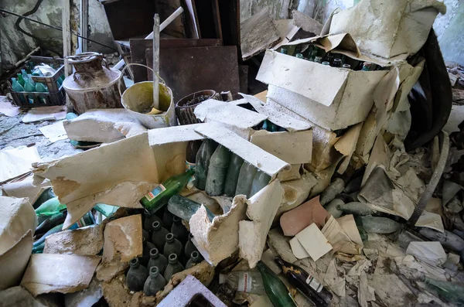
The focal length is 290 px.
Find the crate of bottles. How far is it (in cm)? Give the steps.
Position in the image: (39, 84)
Opposite edges: (12, 97), (63, 71)
Size in pixels = sqrt((63 - 12)**2 + (97 - 71)**2) = 57 px
Physical size ~ 42.4 cm
Depth = focal length * physical size / size in pixels = 290 * 42.4 / 57 = 215.7 cm
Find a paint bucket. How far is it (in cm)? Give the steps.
Position in the image: (145, 100)
Opposite edges: (119, 80), (176, 120)
Size in pixels = sqrt((176 - 119)**2 + (120 - 80)**2) = 70 px
Physical size ~ 36.7 cm
Depth = focal length * physical size / size in pixels = 290 * 36.7 / 70 = 152.0 cm
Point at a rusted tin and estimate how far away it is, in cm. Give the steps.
Position in the image: (92, 83)
Opposite edges: (76, 54), (105, 107)
Size in pixels = sqrt((105 - 76)**2 + (107 - 54)**2) = 60 px
Physical size ~ 34.5 cm
Depth = focal length * physical size / size in pixels = 290 * 34.5 / 60 = 166.8 cm
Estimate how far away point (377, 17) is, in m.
1.243
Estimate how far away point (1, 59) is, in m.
2.563
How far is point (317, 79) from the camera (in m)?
1.123
